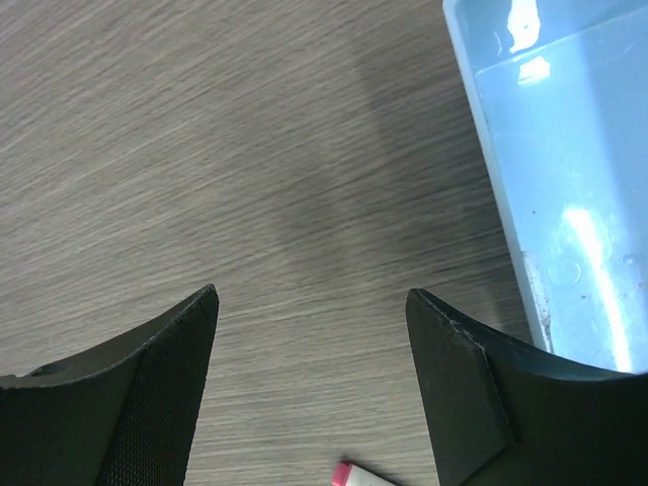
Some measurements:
From where the picture was taken, pixel (5, 153) is about 23.1 cm away.
From where the picture was taken, pixel (412, 113) is about 15.6 cm away.
From where the picture was taken, pixel (113, 380) is about 7.3 cm away.
From where the picture was taken, pixel (436, 329) is about 11.4 cm away.
From where the picture was taken, pixel (55, 48) is about 20.6 cm away.
From where the picture was taken, pixel (400, 25) is about 15.2 cm away.
The estimated depth of pixel (206, 301) from the camera is 13.4 cm.
In the real scene, pixel (113, 380) and pixel (206, 301) are separated by 6.2 cm, point to point.
